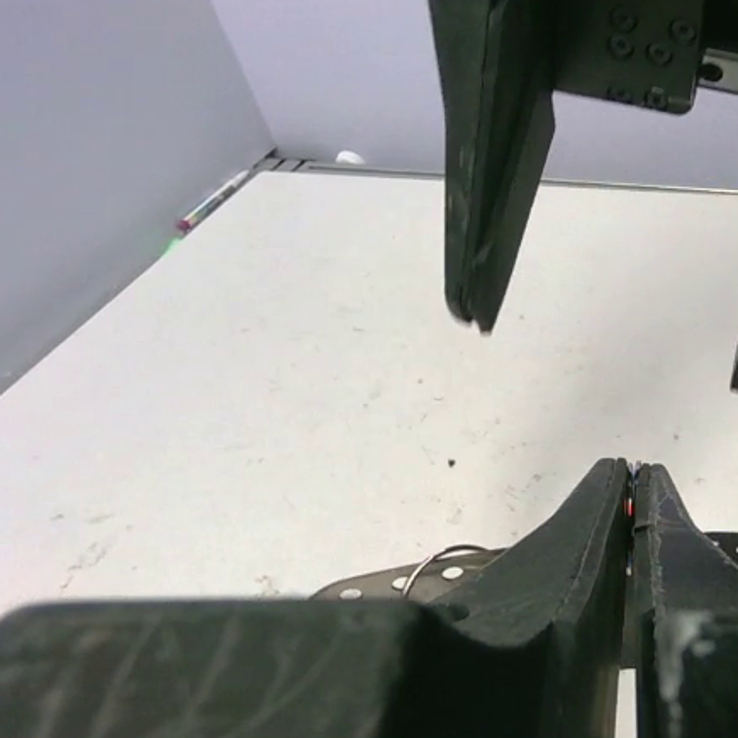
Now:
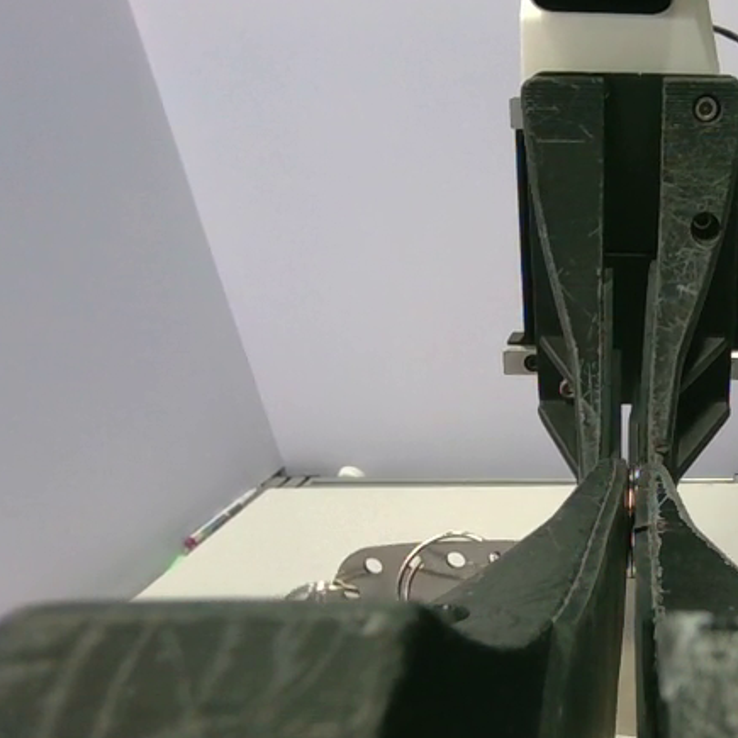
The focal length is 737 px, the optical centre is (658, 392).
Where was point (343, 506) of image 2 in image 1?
[342, 197]
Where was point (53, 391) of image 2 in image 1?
out of view
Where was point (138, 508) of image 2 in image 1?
[119, 185]
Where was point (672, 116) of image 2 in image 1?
moved
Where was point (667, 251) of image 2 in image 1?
moved
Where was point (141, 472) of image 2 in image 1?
[114, 144]
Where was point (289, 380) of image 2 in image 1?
[268, 43]
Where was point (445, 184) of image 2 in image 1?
out of view
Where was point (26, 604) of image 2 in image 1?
[19, 282]
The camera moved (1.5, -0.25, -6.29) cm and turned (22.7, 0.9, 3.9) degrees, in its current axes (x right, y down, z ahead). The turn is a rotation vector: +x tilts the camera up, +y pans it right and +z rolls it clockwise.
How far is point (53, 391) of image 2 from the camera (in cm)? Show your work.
In image 1: out of view, so can't triangulate
Depth by eye ≈ 73.2 cm
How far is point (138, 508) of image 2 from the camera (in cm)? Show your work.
In image 1: (119, 185)
Lens distortion: too large to triangulate
Depth by eye ≈ 82.7 cm
